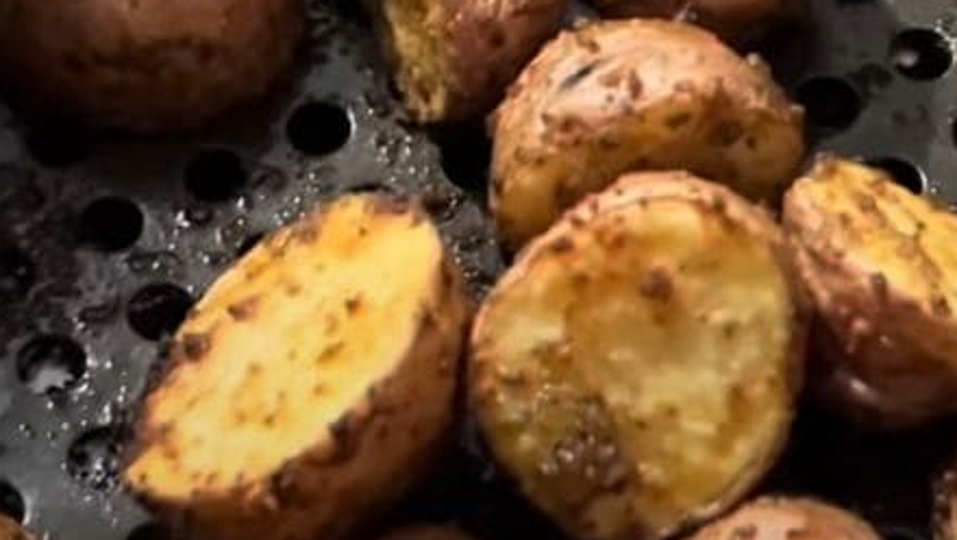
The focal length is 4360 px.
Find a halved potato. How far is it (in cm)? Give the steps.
Pixel: (640, 360)
Edge pixels: (566, 530), (716, 186)
Size in pixels = √((716 − 566)² + (530 − 186)²) = 375 px
True size ≈ 3.8 cm
Distance from the camera = focal length × true size ÷ size in pixels = 4360 × 3.8 ÷ 375 = 44.2 cm
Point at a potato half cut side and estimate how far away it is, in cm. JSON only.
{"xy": [305, 384], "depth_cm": 43.9}
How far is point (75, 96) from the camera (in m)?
0.474
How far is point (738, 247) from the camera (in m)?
0.438
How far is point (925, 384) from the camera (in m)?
0.446
